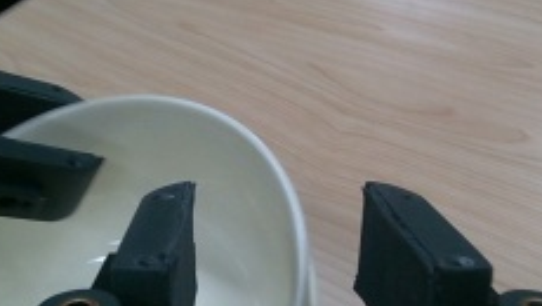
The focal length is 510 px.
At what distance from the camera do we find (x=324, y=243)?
25.1cm

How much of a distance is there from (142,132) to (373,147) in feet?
0.547

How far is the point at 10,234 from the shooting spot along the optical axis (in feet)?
0.535

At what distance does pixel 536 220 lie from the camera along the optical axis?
25.1 cm

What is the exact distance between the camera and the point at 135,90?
1.150ft

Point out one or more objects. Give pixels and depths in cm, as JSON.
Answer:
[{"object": "bowl", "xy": [10, 300], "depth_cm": 16.1}]

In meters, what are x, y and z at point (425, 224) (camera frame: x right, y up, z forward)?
(0.026, -0.012, 0.088)

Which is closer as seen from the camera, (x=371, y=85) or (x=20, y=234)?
(x=20, y=234)

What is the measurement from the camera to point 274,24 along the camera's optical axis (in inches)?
15.38

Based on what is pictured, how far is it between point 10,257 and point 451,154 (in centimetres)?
22.4

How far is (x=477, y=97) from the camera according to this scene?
1.036ft

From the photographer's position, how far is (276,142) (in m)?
0.304

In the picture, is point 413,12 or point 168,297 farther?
point 413,12

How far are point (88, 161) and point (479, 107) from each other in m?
0.240

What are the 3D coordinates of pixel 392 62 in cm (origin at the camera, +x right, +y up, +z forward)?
(7.9, 5.9, 34.6)

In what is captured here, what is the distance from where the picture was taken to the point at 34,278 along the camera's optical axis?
0.542ft

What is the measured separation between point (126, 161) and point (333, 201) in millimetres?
133

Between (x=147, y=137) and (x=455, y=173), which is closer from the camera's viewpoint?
(x=147, y=137)
